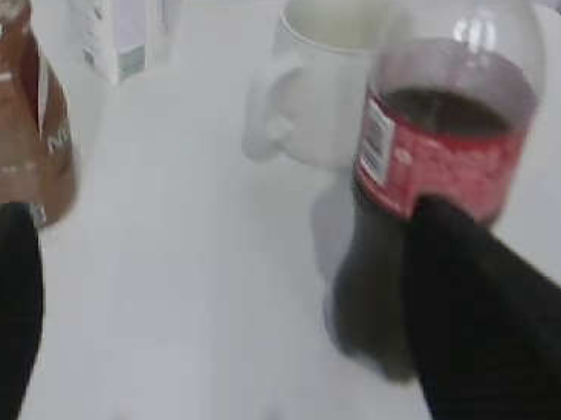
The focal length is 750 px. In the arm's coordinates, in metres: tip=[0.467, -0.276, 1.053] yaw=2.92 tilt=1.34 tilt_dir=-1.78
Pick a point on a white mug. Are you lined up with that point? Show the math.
White mug: pixel (329, 71)
Going straight down, the gripper lands: below the picture
Error right in the picture ≈ 0.055 m
Error up in the picture ≈ 0.247 m
Picture right, in the arm's axes = (cos(yaw), sin(yaw)) = (cos(2.92), sin(2.92)) = (-0.976, 0.220)
Picture up, in the arm's axes = (-sin(yaw), cos(yaw)) = (-0.220, -0.976)
Move = error right · picture right + error up · picture up = 0.055 · (-0.976, 0.220) + 0.247 · (-0.220, -0.976) = (-0.108, -0.229) m
Target = tip + move = (0.467, -0.276) + (-0.108, -0.229) = (0.359, -0.505) m
Length of the move = √((-0.108)² + (-0.229)²) = 0.253 m
Lined up (within 0.02 m)? 0.253 ≥ 0.02, so no
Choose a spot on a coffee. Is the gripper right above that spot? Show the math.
Coffee: pixel (14, 116)
Going straight down, the gripper lands: below the picture
Error right in the picture ≈ -0.099 m
Error up in the picture ≈ 0.195 m
Picture right, in the arm's axes = (cos(yaw), sin(yaw)) = (cos(2.92), sin(2.92)) = (-0.976, 0.220)
Picture up, in the arm's axes = (-sin(yaw), cos(yaw)) = (-0.220, -0.976)
Move = error right · picture right + error up · picture up = -0.099 · (-0.976, 0.220) + 0.195 · (-0.220, -0.976) = (0.054, -0.212) m
Target = tip + move = (0.467, -0.276) + (0.054, -0.212) = (0.521, -0.488) m
Length of the move = √(0.054² + (-0.212)²) = 0.219 m
Lined up (within 0.02 m)? 0.219 ≥ 0.02, so no
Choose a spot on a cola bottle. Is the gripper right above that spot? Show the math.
Cola bottle: pixel (450, 122)
Going straight down, the gripper lands: below the picture
Error right in the picture ≈ 0.076 m
Error up in the picture ≈ 0.116 m
Picture right, in the arm's axes = (cos(yaw), sin(yaw)) = (cos(2.92), sin(2.92)) = (-0.976, 0.220)
Picture up, in the arm's axes = (-sin(yaw), cos(yaw)) = (-0.220, -0.976)
Move = error right · picture right + error up · picture up = 0.076 · (-0.976, 0.220) + 0.116 · (-0.220, -0.976) = (-0.100, -0.096) m
Target = tip + move = (0.467, -0.276) + (-0.100, -0.096) = (0.367, -0.372) m
Length of the move = √((-0.100)² + (-0.096)²) = 0.139 m
Lined up (within 0.02 m)? 0.139 ≥ 0.02, so no
